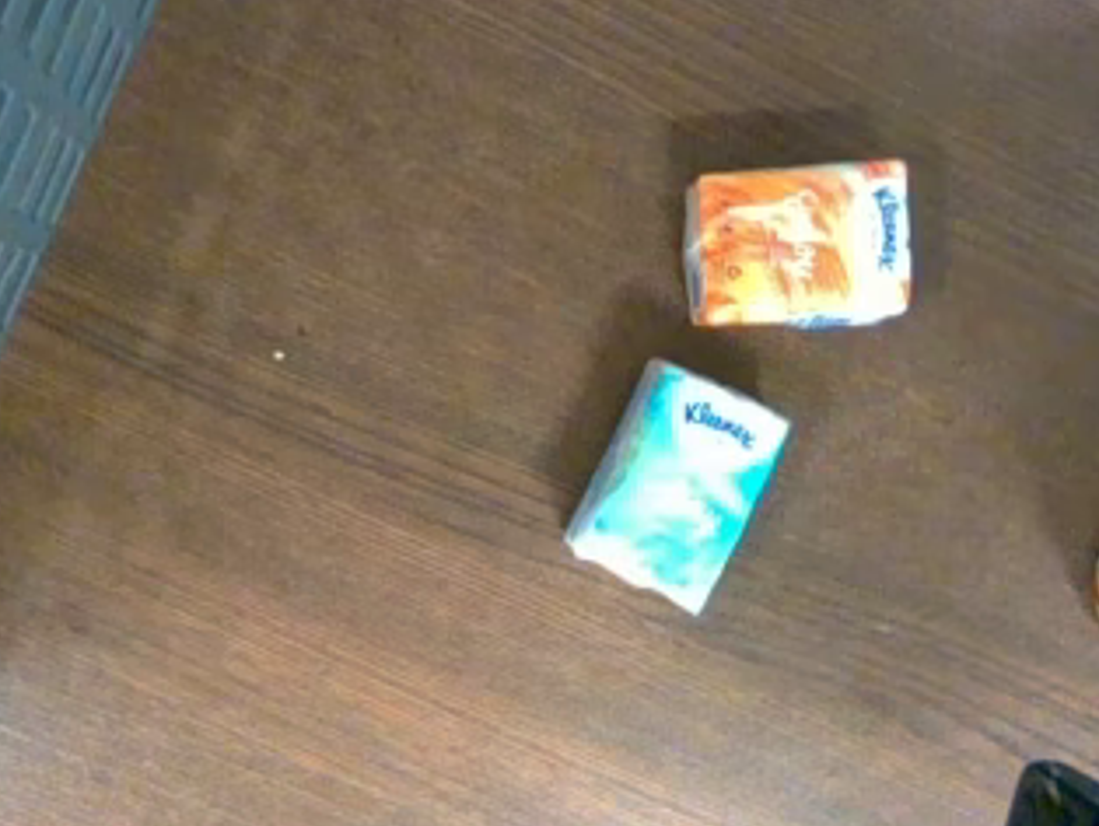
the teal pack seen at (684, 470) tip-to-tip length	7.4 centimeters
the teal pack seen at (684, 470) breadth	5.2 centimeters
required jaw opening for the orange pack seen at (803, 232)	7.6 centimeters
the teal pack seen at (684, 470) depth value	39.2 centimeters
